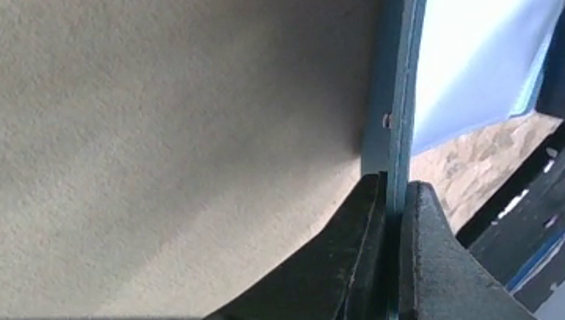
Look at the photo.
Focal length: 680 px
Question: How far away from the viewer does the point at (452, 281) sit, in cm?
Answer: approximately 8.7 cm

Question: How far away does the point at (559, 317) sit from the point where this was shot, in cm?
Answer: approximately 40.5 cm

Question: distance from the point at (297, 71) to the point at (452, 281), in cm?
Answer: approximately 10.3 cm

Question: Report the depth value at the point at (140, 68). [cm]
Answer: approximately 15.6 cm

Question: What's the camera depth reading for the point at (61, 173), in cm?
Answer: approximately 16.2 cm

Question: is the point at (509, 189) closer than 10 cm to the camera
Answer: no

